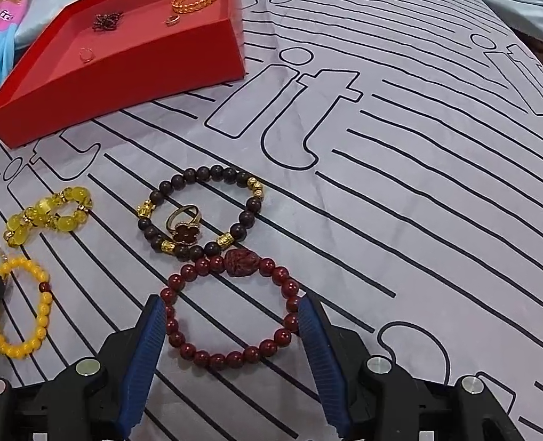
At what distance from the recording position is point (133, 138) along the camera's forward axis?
214 millimetres

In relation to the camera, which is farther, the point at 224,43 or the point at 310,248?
the point at 224,43

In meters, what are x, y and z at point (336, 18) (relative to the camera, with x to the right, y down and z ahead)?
(0.063, -0.180, 0.255)

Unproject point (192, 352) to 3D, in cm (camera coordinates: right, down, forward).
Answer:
(-3.4, 6.0, 13.7)

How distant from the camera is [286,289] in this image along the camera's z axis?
0.479 ft

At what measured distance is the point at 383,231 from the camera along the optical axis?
0.16 metres

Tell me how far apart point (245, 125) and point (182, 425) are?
6.78 inches

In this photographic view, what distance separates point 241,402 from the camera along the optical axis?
0.13m

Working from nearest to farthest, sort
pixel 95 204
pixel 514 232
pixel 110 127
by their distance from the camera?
pixel 514 232
pixel 95 204
pixel 110 127

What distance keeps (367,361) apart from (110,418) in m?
0.07

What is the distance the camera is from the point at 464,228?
14.9cm

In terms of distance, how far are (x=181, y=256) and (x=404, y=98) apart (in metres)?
0.17

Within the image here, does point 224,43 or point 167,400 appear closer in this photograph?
point 167,400

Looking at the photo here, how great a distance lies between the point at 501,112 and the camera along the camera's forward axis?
0.587ft

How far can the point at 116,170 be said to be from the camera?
0.665 ft

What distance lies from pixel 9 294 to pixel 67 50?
33.3cm

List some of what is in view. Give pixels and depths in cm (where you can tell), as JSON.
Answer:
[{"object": "striped grey sheet", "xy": [444, 210], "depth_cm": 15.5}, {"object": "dark red bead bracelet", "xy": [230, 311]}, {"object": "flower ring", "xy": [185, 226]}]

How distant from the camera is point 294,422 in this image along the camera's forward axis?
0.393 feet
